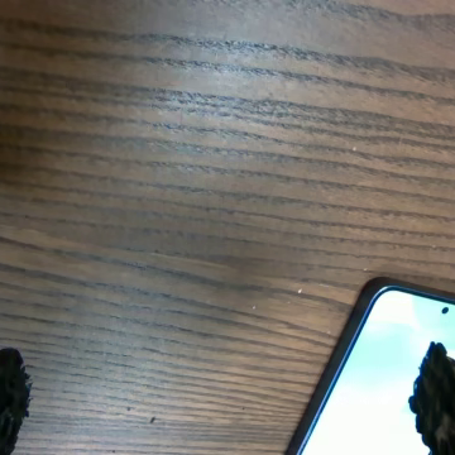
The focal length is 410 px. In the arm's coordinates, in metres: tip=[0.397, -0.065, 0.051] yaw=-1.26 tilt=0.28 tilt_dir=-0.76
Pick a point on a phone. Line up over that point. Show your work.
Phone: pixel (358, 421)
Where the gripper would land: (186, 272)
Error right in the image ≈ 0.077 m
Error up in the image ≈ -0.081 m
Image right, in the arm's axes = (cos(yaw), sin(yaw)) = (cos(-1.26), sin(-1.26)) = (0.306, -0.952)
Image up, in the arm's axes = (-sin(yaw), cos(yaw)) = (0.952, 0.306)
Move = error right × image right + error up × image up = 0.077 × (0.306, -0.952) + (-0.081) × (0.952, 0.306) = (-0.054, -0.098) m
Goal = tip + move = (0.397, -0.065) + (-0.054, -0.098) = (0.343, -0.163) m
Distance to move = √((-0.054)² + (-0.098)²) = 0.112 m
Already lined up (within 0.02 m)? 0.112 ≥ 0.02, so no
